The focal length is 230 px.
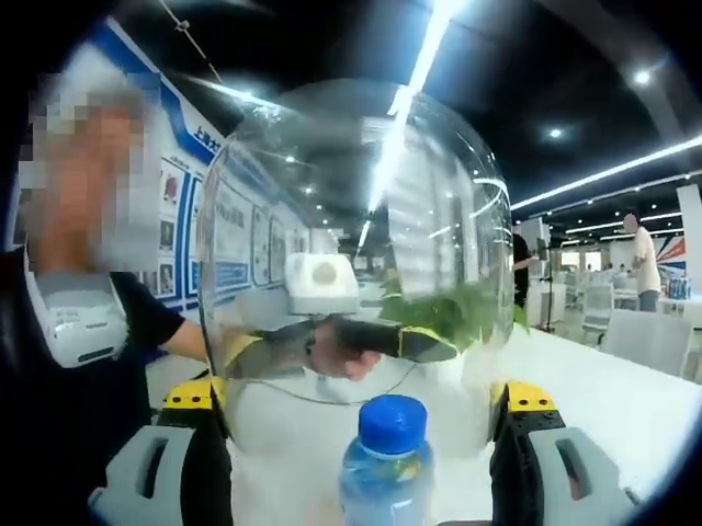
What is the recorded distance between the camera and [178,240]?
1.493 m

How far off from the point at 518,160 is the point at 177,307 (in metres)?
4.418

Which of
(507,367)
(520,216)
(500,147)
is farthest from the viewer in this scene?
(520,216)

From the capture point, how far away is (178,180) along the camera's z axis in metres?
1.414

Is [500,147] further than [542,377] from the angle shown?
Yes

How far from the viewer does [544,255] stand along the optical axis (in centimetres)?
297.0

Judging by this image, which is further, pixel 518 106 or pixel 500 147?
pixel 500 147

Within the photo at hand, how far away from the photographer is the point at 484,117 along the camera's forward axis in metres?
2.008

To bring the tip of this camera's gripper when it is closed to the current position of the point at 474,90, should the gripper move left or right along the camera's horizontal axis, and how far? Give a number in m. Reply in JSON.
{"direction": "right", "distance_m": 1.178}

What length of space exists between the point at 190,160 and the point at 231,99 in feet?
2.904

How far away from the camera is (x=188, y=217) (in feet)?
5.302

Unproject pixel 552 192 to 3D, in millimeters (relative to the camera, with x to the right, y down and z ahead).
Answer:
(3471, -1393, 2930)

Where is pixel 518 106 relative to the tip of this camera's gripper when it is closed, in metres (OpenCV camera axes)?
(1.728, -1.842, 1.483)

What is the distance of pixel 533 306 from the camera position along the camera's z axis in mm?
3125

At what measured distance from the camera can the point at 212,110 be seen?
1.652 m

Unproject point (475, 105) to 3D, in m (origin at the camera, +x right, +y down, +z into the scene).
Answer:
(1.289, -1.825, 1.862)

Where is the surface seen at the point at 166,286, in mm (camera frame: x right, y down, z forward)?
(-1508, 133, 1341)

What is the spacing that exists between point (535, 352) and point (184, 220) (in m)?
2.475

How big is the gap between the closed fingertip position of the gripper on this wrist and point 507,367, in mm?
669

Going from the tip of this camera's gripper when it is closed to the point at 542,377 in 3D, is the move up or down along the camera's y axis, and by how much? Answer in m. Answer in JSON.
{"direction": "down", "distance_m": 0.254}

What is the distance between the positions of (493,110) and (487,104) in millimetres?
111

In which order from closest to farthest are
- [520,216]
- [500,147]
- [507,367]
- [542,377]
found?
[542,377]
[507,367]
[500,147]
[520,216]

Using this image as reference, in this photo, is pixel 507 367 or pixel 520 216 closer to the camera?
pixel 507 367

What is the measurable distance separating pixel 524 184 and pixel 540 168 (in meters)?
0.582

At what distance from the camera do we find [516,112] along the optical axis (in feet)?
5.596

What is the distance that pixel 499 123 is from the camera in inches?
78.55

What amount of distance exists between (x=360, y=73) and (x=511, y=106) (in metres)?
1.667
